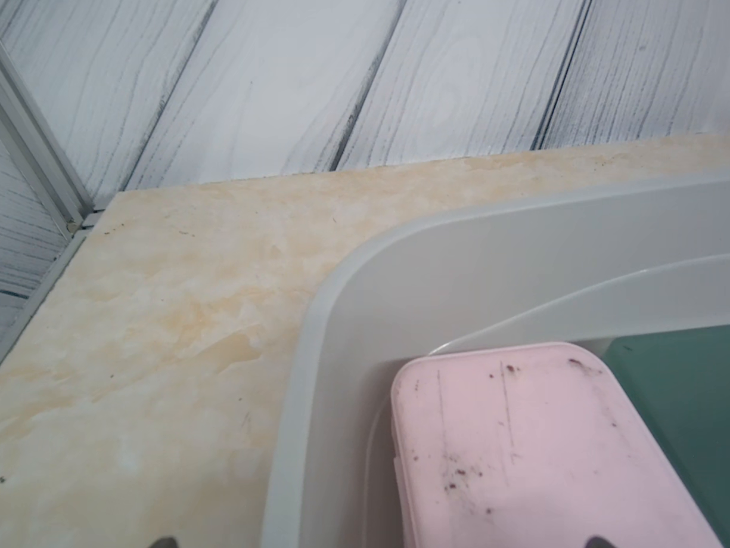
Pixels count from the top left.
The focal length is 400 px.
**How far does the spot at pixel <229, 383> lie from the point of view of this shot in millimetres? Number only.**
225

**Checking: how far is the spot at pixel <198, 375> from my camera right now in millimetres? Number only.**
231

**Of the spot at pixel <184, 105> and the spot at pixel <308, 251>, which sits deeper in the scene?**
spot at pixel <184, 105>

**By how much does the camera's distance to the spot at pixel <96, 192> exceed its distance to the spot at pixel <506, 479> in millimetres? Number only.**
301

